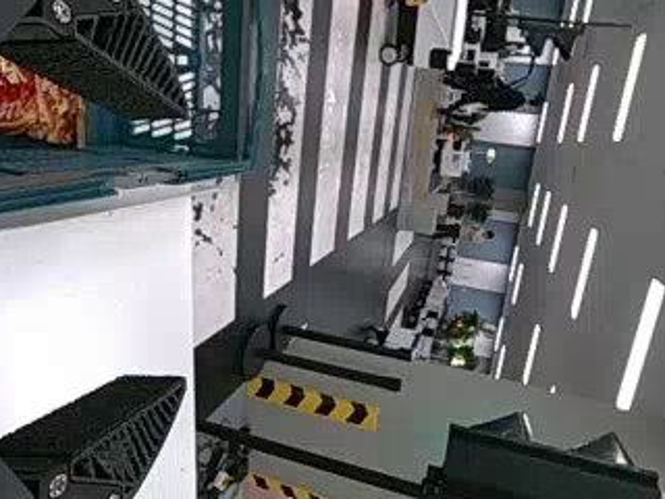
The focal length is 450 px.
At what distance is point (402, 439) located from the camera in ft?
8.027

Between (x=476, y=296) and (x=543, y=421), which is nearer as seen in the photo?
(x=543, y=421)

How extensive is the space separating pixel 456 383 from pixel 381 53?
3.023m

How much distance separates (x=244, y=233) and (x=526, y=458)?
1615mm

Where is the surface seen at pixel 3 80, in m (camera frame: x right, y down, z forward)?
(-0.222, -0.115, 0.314)

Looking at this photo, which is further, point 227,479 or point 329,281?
point 329,281

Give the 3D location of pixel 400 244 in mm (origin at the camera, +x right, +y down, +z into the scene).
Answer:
(1127, -86, 7424)

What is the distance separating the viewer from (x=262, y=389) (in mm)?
2682

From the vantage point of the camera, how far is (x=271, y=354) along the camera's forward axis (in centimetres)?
262.0

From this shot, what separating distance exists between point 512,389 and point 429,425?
0.815 metres

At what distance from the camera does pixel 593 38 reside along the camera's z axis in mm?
8124

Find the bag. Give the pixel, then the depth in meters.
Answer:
(25, 102), 0.338 meters

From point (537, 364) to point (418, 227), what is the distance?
11.069 feet

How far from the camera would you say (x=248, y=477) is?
2.818 m

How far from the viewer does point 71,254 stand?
45.8 centimetres

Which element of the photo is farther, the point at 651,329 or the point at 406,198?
the point at 406,198

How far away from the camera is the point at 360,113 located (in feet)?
12.881

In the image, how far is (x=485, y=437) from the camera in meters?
1.639
